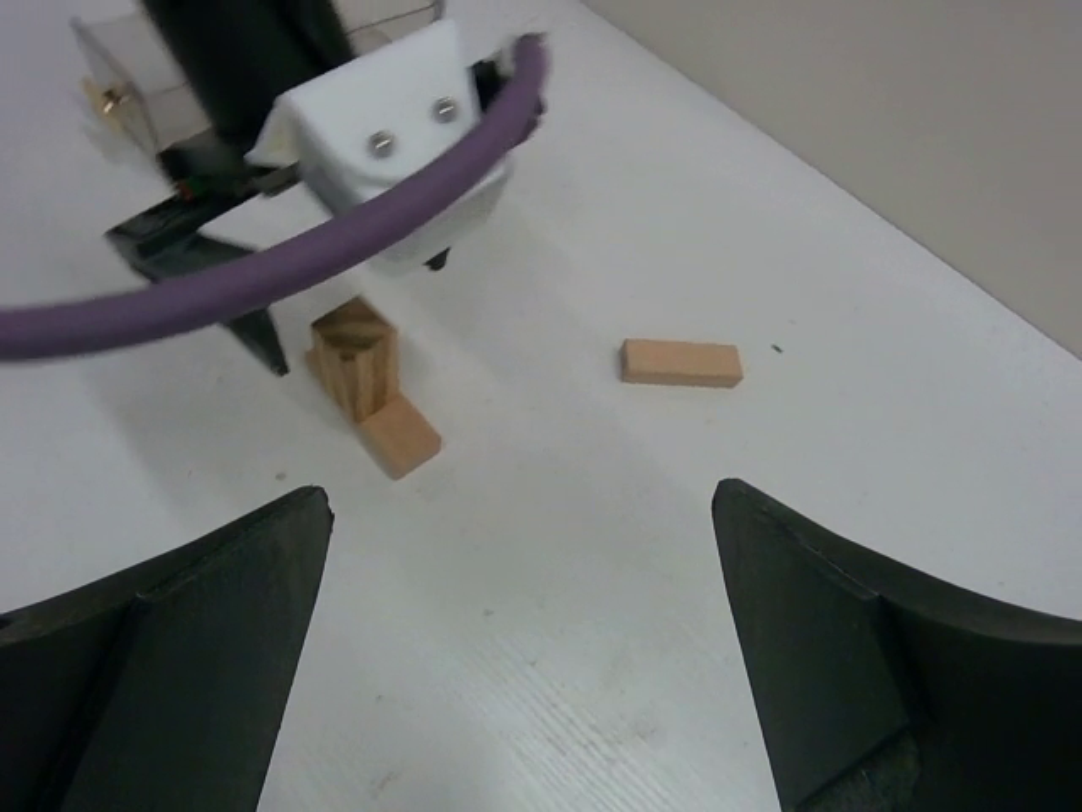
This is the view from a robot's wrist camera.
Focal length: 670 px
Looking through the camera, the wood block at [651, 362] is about 41 centimetres away.
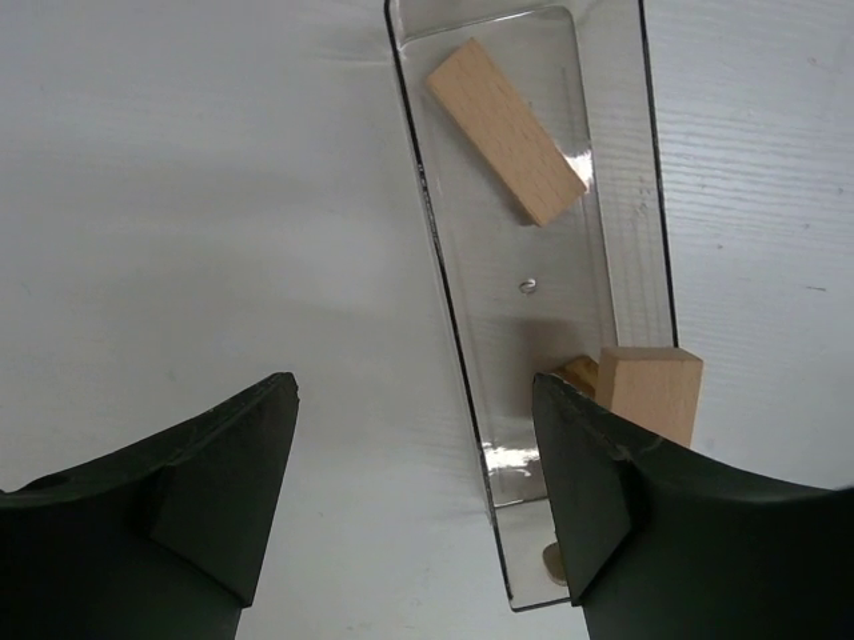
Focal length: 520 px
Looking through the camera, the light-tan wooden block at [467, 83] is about 21 centimetres away.
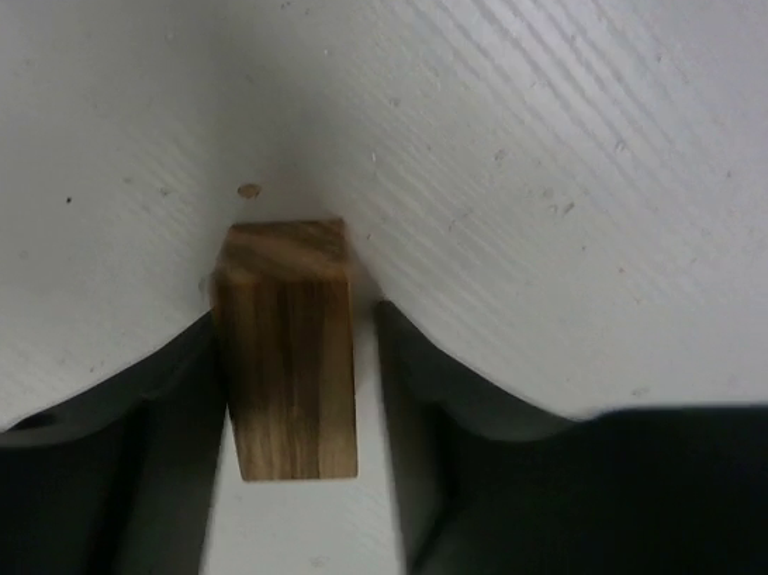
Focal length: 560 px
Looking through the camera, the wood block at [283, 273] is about 12 centimetres away.
